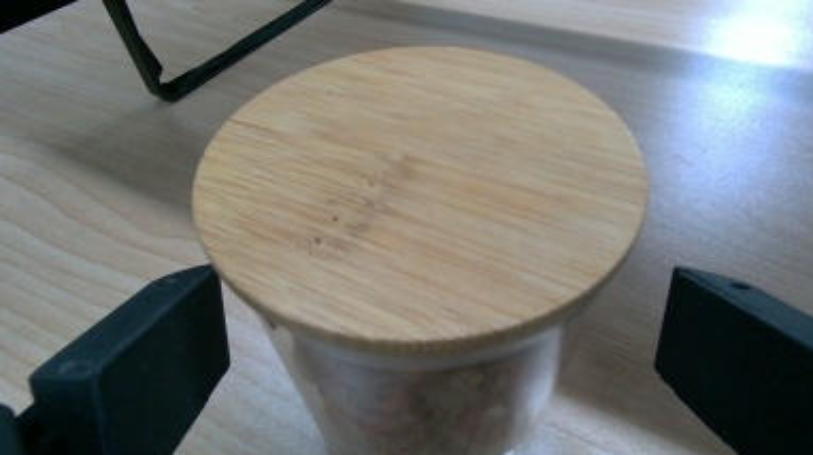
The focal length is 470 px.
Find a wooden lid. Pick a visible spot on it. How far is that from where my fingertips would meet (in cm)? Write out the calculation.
Where the fingertips would meet: pixel (436, 283), depth ≈ 11.2 cm
Wooden lid: pixel (420, 186), depth ≈ 8.5 cm
Forward = object depth - fingertip depth = 8.5 - 11.2 = -2.7 cm
Right of the fingertips ≈ -0.5 cm
Down from the fingertips ≈ -1.9 cm
Distance = √(forward² + right² + down²) = √((-2.7)² + (-0.5)² + (-1.9)²) = 3.3 cm
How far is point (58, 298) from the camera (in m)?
0.183
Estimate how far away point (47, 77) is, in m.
0.307
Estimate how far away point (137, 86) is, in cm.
29.1
